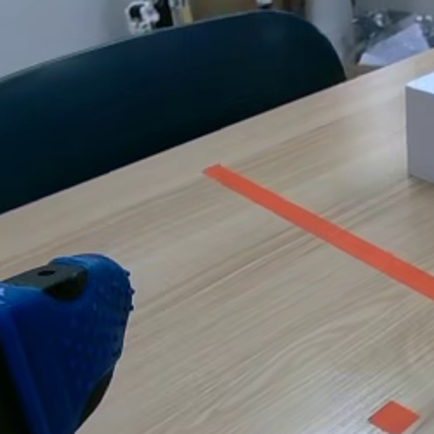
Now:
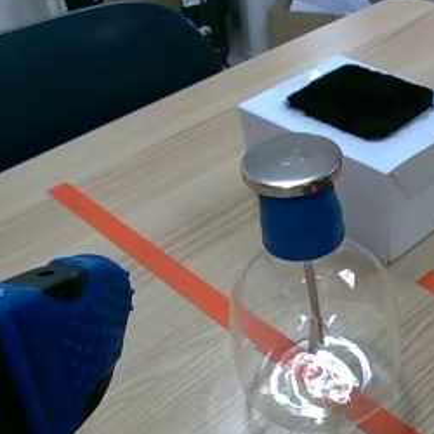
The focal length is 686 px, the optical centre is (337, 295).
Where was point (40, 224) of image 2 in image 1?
[200, 198]
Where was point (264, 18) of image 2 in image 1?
hidden
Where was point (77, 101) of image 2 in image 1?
[216, 99]
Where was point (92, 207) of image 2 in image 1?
[249, 185]
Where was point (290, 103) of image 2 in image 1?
out of view
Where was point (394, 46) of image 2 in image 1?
out of view
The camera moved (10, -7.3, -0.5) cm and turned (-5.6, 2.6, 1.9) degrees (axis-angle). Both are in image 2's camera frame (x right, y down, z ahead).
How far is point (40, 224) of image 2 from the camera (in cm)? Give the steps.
Match in image 1: (200, 198)
Lens distortion: small
Without the rotation = (200, 198) rotated by (5.6, -2.6, -1.9) degrees = (160, 132)
Parallax in x = 160 − 40 = 120 px
Pixels from centre = 160 − 337 = -177 px
Depth = (focal length × move right − pixels from centre × move ahead) / parallax = (686 × 10 − (-177) × (-0.5)) / 120 = (6860 − 88.5) / 120 = 6771.5 / 120 = 56.4 cm
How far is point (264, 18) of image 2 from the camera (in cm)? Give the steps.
Match in image 1: hidden, so can't triangulate
Estimated depth ≈ 247.8 cm
